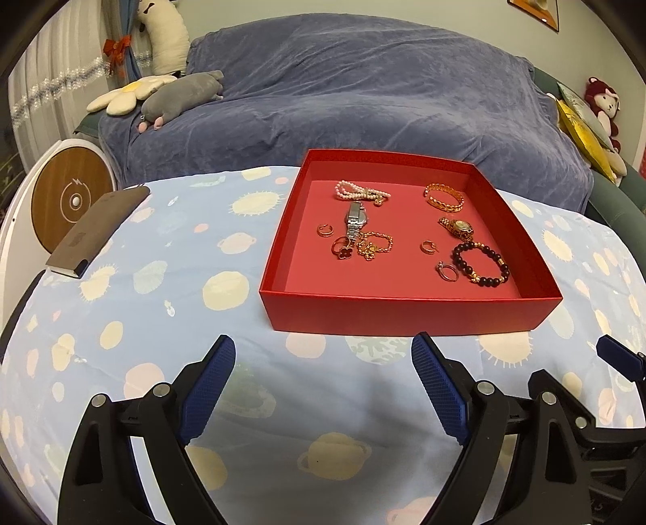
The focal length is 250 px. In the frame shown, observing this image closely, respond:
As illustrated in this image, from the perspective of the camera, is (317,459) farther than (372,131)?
No

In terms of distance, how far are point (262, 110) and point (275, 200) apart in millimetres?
637

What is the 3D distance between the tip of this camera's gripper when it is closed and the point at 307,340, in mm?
55

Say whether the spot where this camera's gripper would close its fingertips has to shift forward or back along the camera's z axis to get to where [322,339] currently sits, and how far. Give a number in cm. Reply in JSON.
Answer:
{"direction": "forward", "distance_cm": 5.1}

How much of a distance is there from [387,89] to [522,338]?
1.070 metres

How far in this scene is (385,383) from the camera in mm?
157

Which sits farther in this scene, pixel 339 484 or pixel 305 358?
pixel 305 358

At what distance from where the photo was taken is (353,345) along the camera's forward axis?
0.178 metres

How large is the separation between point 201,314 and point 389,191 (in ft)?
0.891

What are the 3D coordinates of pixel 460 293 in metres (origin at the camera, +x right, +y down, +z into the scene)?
(0.124, 0.020, 0.206)

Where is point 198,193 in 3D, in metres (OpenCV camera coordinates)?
(-0.192, -0.119, 0.335)

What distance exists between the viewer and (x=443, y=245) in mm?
249

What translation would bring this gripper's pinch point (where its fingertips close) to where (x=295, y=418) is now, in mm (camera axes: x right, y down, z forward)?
(-18, 60, 12)

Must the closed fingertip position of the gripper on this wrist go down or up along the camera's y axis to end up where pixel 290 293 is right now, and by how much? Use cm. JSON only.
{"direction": "up", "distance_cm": 2.1}

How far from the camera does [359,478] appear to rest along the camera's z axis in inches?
4.45

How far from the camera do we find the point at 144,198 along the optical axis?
34.2cm

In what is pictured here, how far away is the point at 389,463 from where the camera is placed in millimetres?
119

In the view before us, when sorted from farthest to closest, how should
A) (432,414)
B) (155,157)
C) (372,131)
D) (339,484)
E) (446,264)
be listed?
(155,157)
(372,131)
(446,264)
(432,414)
(339,484)

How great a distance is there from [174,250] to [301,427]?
0.230m

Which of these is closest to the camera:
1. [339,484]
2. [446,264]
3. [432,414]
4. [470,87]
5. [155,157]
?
[339,484]

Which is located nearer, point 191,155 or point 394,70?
point 191,155

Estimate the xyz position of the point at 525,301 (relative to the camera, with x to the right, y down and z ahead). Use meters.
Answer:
(0.148, 0.022, 0.139)

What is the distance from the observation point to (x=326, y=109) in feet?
2.242

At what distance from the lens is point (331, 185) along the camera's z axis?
0.330m

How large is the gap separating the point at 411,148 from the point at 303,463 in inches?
31.61

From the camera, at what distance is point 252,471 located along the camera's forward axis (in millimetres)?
115
